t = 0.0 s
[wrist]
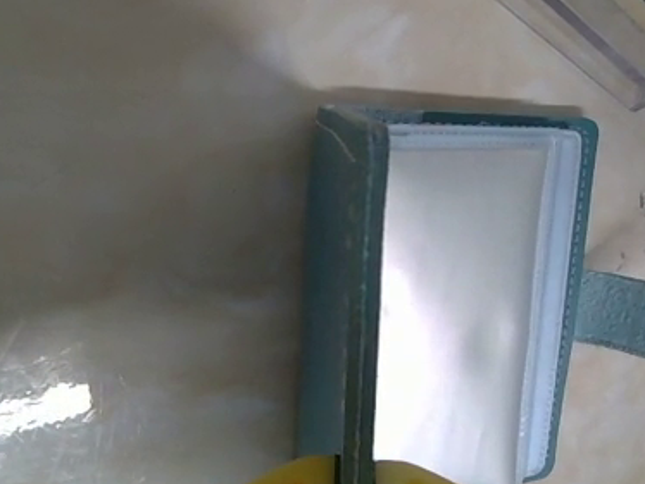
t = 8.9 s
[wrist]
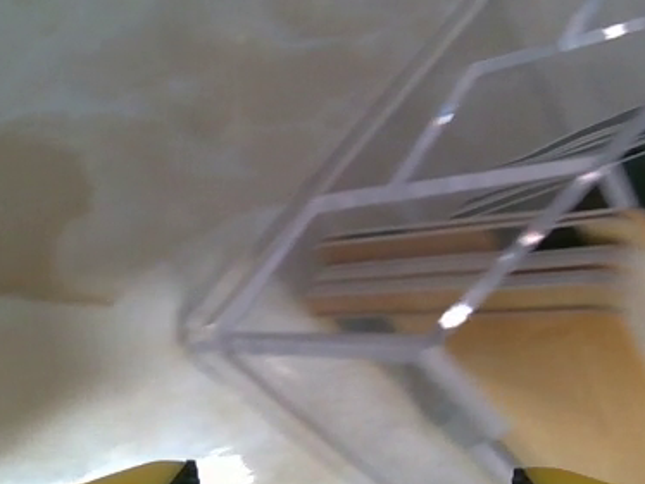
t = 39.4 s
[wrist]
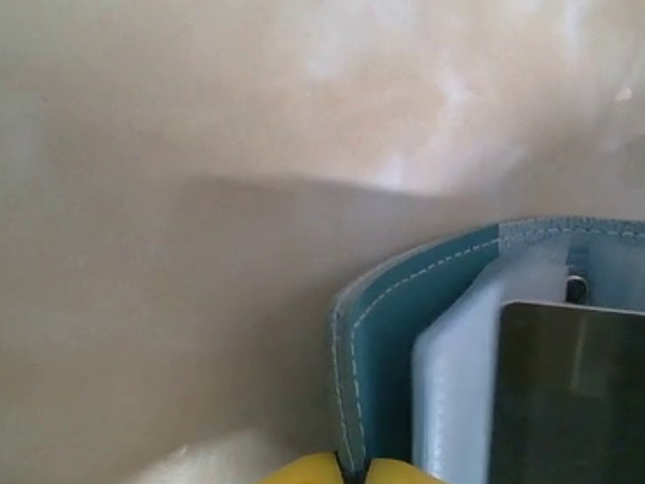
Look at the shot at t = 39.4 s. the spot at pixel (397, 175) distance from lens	113 millimetres
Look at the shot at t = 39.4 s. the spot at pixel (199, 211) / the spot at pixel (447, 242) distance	44 millimetres
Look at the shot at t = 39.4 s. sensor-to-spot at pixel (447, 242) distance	116 millimetres
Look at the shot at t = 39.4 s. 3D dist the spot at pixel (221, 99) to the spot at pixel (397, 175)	34 millimetres
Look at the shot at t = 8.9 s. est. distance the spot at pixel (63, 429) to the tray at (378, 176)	71 millimetres
